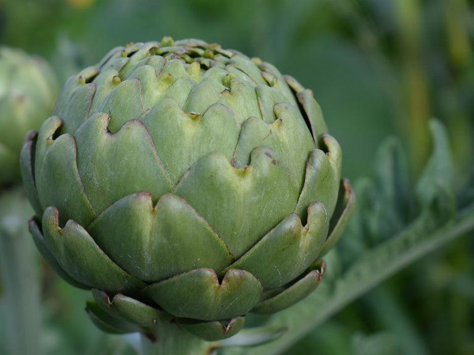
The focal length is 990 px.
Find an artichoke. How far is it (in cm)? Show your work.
Position in the image: (184, 188)
Endpoints: (23, 161), (349, 214)
Size in pixels = √((349 - 23)² + (214 - 161)²) = 330 px
Actual size ≈ 10.5 cm
Distance from the camera = focal length × actual size / size in pixels = 990 × 10.5 / 330 = 31.5 cm
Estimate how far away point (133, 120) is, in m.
0.310
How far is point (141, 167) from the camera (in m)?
0.307
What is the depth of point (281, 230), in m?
0.308
